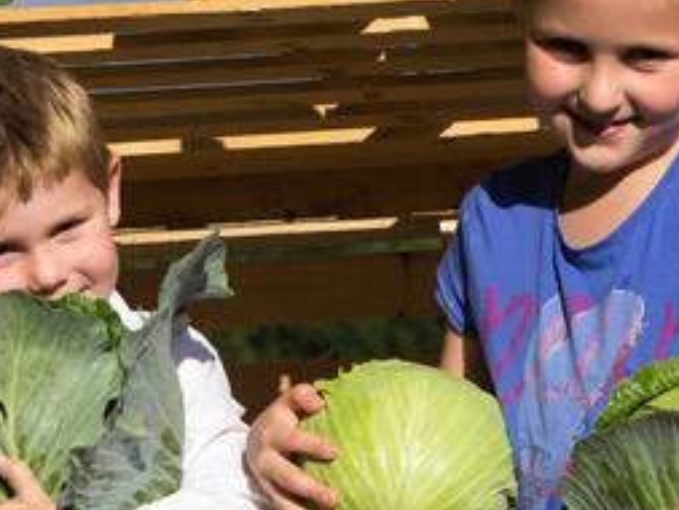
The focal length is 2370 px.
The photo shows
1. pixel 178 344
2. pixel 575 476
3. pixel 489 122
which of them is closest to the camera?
pixel 575 476

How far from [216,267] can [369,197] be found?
2.99 meters

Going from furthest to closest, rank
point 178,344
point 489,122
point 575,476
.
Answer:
point 489,122 > point 178,344 > point 575,476

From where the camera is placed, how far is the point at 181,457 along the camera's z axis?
3.86m

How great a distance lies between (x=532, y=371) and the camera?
4.00 metres

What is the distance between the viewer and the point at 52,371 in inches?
144

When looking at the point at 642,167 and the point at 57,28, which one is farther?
the point at 57,28

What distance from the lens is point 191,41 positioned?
5108 mm

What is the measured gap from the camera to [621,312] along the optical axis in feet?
12.9

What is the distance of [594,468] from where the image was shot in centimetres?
343

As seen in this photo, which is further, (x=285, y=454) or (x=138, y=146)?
(x=138, y=146)

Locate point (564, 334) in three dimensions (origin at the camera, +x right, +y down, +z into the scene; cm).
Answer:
(38, 13, 398)

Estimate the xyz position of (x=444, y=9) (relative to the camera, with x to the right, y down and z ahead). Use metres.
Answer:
(0.21, -0.49, 4.70)

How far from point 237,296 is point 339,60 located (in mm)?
2475

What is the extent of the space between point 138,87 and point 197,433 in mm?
1921

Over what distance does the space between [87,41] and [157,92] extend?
88cm

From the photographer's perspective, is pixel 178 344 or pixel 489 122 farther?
pixel 489 122

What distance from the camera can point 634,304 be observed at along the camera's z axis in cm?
391

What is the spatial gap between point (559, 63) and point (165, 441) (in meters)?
0.88

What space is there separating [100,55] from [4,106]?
124 centimetres

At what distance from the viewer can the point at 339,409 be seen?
3.85 meters

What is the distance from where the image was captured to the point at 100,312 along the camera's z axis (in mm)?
3712

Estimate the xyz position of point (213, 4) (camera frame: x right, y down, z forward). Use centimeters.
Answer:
(-25, -51, 476)
